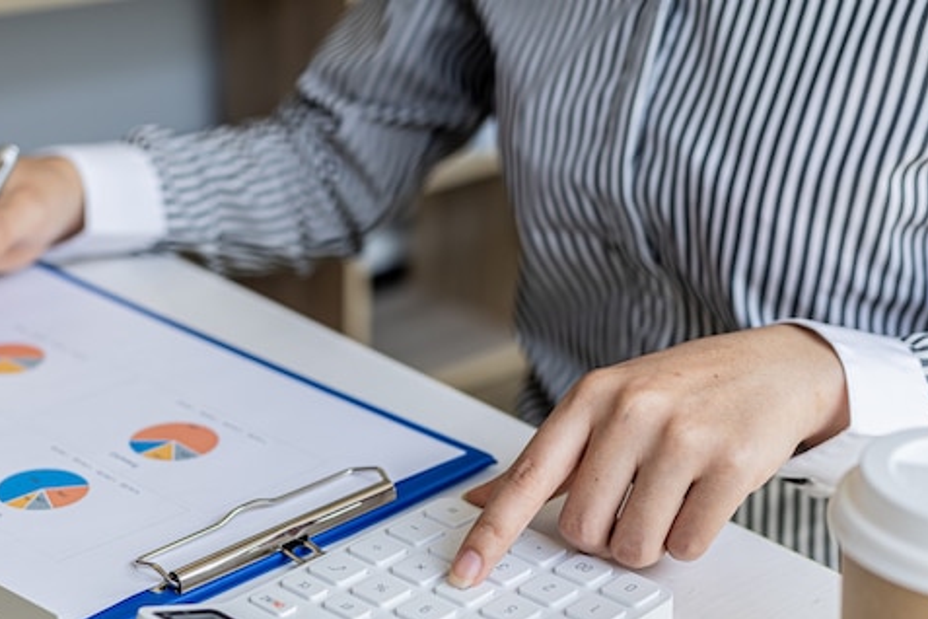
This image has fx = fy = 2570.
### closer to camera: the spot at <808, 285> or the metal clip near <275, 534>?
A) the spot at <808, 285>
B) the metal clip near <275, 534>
B

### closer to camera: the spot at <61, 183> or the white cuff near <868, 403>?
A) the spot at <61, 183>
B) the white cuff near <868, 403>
B

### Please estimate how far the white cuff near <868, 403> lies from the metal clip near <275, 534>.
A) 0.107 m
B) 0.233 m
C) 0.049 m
B

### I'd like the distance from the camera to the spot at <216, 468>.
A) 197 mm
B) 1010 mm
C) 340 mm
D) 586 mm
B

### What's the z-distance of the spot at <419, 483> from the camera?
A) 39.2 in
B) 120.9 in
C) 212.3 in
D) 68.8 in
A

